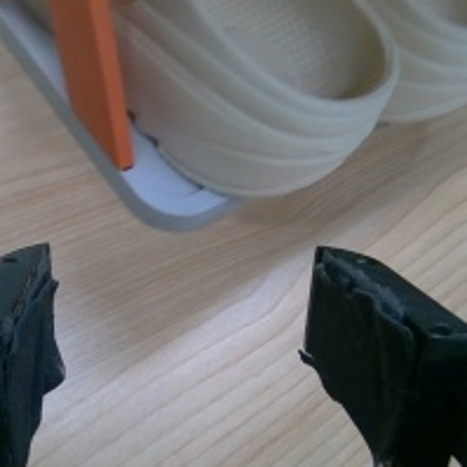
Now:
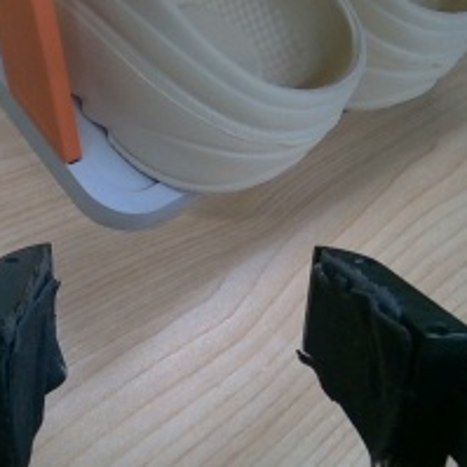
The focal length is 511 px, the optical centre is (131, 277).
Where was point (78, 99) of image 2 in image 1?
[132, 115]
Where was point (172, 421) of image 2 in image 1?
[214, 405]
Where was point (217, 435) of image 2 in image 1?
[256, 420]
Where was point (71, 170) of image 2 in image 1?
[124, 176]
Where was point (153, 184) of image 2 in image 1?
[199, 189]
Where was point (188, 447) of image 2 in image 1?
[229, 429]
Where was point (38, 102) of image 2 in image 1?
[96, 115]
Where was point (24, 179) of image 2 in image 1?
[82, 185]
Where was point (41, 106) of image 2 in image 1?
[98, 119]
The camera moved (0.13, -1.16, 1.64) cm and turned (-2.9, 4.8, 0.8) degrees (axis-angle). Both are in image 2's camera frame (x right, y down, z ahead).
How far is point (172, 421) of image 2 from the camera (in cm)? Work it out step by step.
Same point in image 1: (214, 405)
Lens distortion: small
With the camera's turn undone = (214, 405) rotated by (2.9, -4.8, -0.8) degrees = (171, 376)
Shift in y = 376 - 421 = -45 px
Pixels from centre = 376 - 277 = 99 px
Depth = (focal length · move down - pixels from centre · move ahead) / shift = (511 · (-1.16) - 99 · 1.64) / (-45) = (-592.76 - 162.36) / (-45) = -755.12 / (-45) = 16.8 cm
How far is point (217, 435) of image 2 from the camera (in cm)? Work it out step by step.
Same point in image 1: (256, 420)
Lens distortion: small
With the camera's turn undone = (256, 420) rotated by (2.9, -4.8, -0.8) degrees = (212, 389)
Shift in y = 389 - 435 = -46 px
Pixels from centre = 389 - 277 = 112 px
Depth = (focal length · move down - pixels from centre · move ahead) / shift = (511 · (-1.16) - 112 · 1.64) / (-46) = (-592.76 - 183.68) / (-46) = -776.44 / (-46) = 16.9 cm
